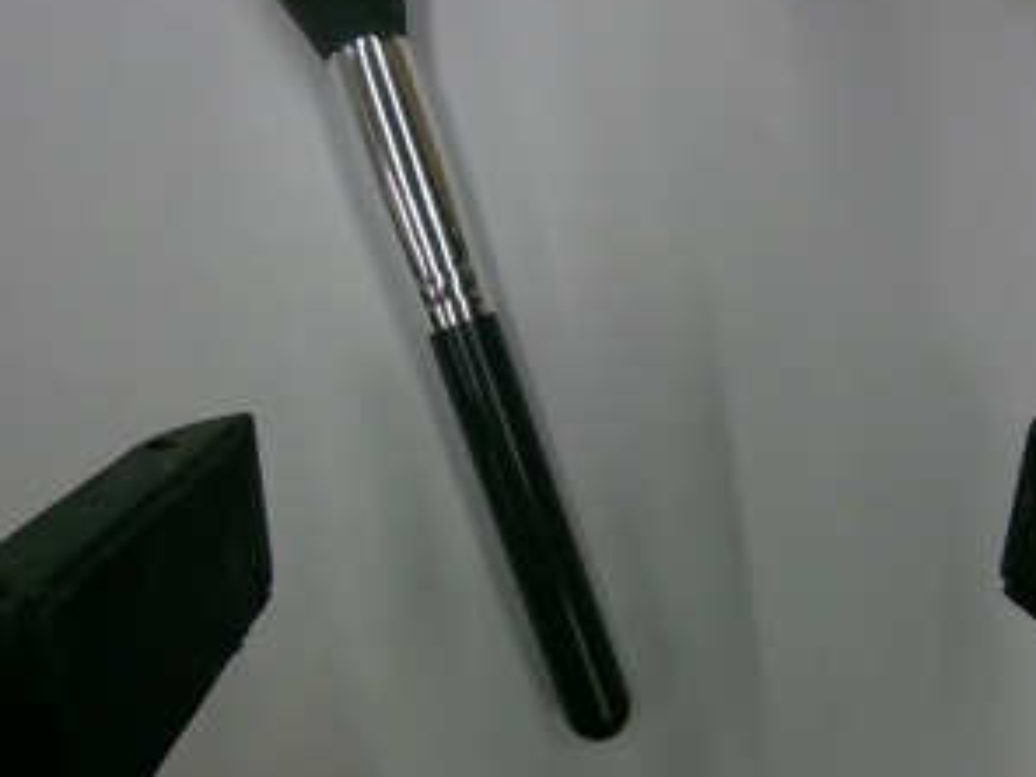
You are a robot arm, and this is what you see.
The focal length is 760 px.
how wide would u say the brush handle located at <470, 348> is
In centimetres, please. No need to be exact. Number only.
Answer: 1
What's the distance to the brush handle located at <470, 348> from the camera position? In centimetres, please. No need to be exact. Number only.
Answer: 12
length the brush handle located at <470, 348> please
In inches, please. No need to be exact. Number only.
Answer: 3
